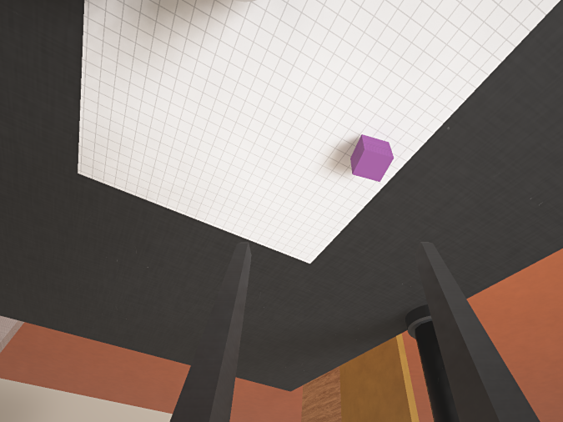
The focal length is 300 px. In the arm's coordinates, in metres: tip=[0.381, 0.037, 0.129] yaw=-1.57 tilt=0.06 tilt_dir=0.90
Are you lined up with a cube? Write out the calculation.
Cube: pixel (371, 158)
Spot straight below the gripper: (328, 82)
Error right in the image ≈ 0.041 m
Error up in the image ≈ -0.056 m
Image right, in the arm's axes = (cos(yaw), sin(yaw)) = (cos(-1.57), sin(-1.57)) = (0.001, -1.000)
Image up, in the arm's axes = (-sin(yaw), cos(yaw)) = (1.000, 0.001)
Move = error right × image right + error up × image up = 0.041 × (0.001, -1.000) + (-0.056) × (1.000, 0.001) = (-0.056, -0.041) m
Target = tip + move = (0.381, 0.037) + (-0.056, -0.041) = (0.325, -0.004) m
Distance to move = √((-0.056)² + (-0.041)²) = 0.069 m
Lined up (within 0.02 m)? 0.069 ≥ 0.02, so no
